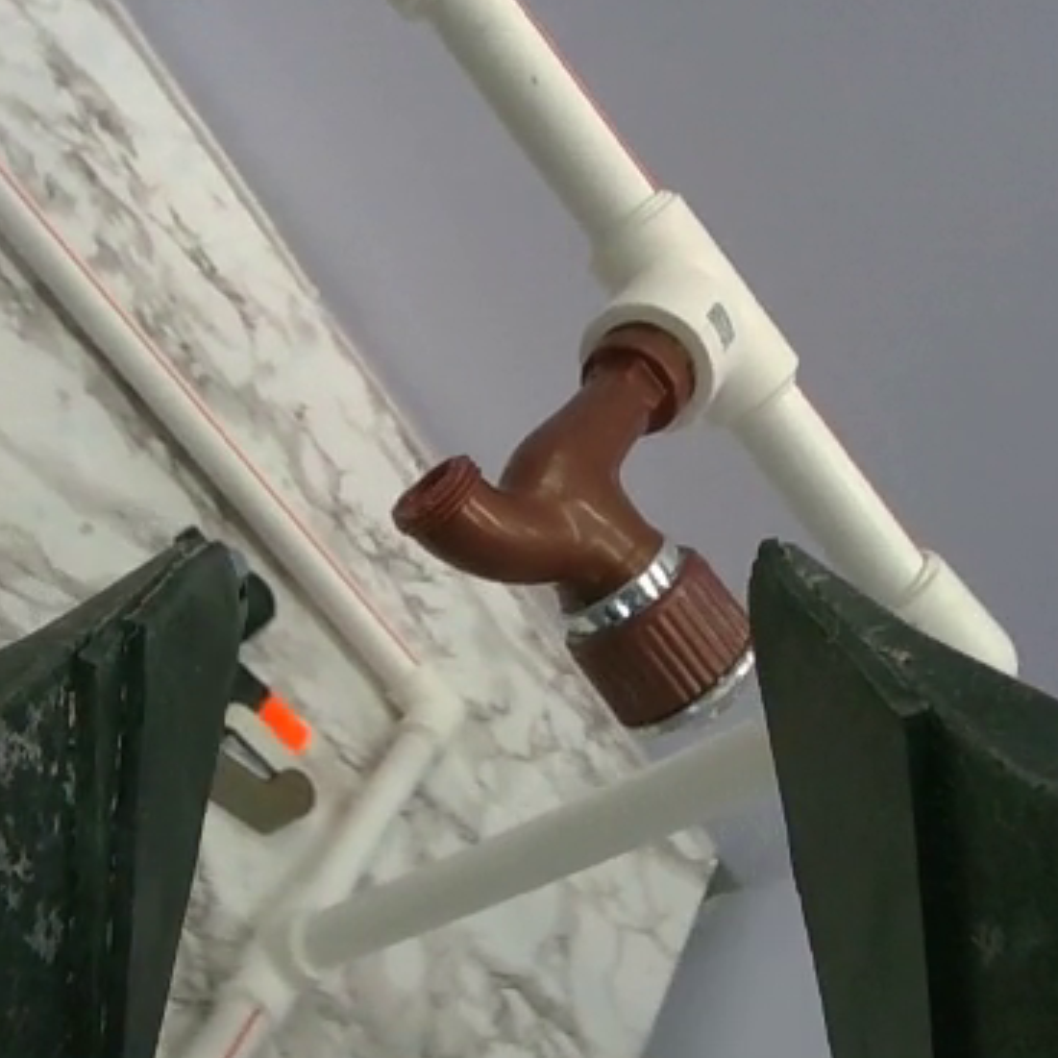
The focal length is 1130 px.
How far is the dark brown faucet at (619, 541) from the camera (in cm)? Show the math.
Actual size ≈ 6.8 cm
Edges: (535, 431), (728, 683)
Size in the image = √((728 - 535)² + (683 - 431)²) = 317 px
Depth = focal length × actual size / size in the image = 1130 × 6.8 / 317 = 24.2 cm
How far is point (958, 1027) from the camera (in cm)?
7.6
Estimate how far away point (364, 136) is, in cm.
80.8
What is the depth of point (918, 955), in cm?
8.2
